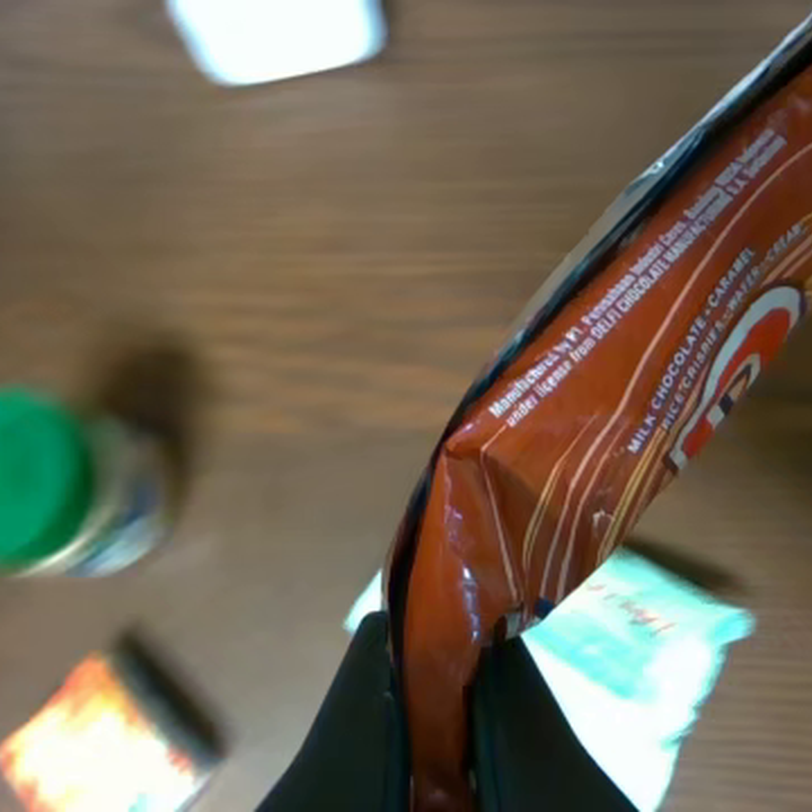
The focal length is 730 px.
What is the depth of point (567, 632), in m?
0.277
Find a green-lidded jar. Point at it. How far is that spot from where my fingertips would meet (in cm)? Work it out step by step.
Where the fingertips would meet: at (418, 671), depth ≈ 9.5 cm
Green-lidded jar: at (37, 488), depth ≈ 26.2 cm
Ahead = object depth - fingertip depth = 26.2 - 9.5 = 16.7 cm
Right of the fingertips ≈ -13.8 cm
Down from the fingertips ≈ -0.4 cm
Distance = √(ahead² + right² + down²) = √(16.7² + (-13.8)² + (-0.4)²) = 21.7 cm
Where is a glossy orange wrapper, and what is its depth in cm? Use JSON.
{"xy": [680, 296], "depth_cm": 8.9}
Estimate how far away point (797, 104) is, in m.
0.094
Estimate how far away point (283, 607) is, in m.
0.321
